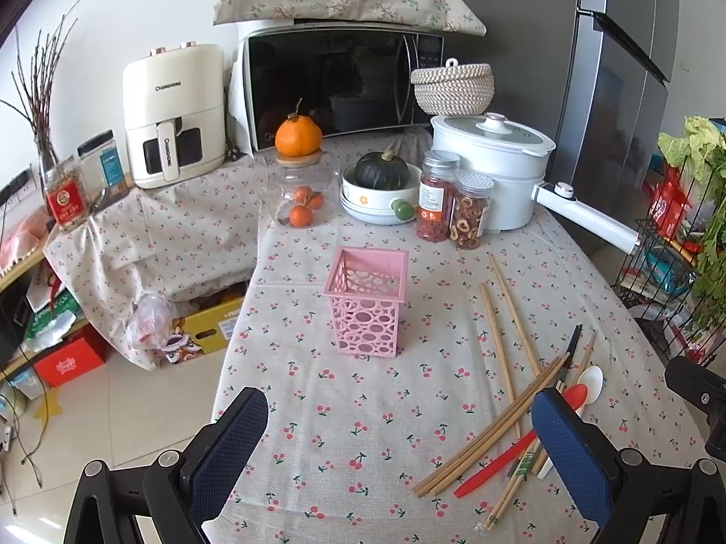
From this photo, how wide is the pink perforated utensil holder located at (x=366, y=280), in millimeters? 70 mm.
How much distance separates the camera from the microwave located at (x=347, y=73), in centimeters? 52.9 cm.
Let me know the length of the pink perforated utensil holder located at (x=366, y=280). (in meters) 0.120 m.
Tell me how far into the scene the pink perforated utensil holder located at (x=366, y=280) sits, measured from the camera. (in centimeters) 36.8 cm.
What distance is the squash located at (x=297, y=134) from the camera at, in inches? 17.7 in.
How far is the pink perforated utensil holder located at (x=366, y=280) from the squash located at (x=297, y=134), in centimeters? 29.2 cm.
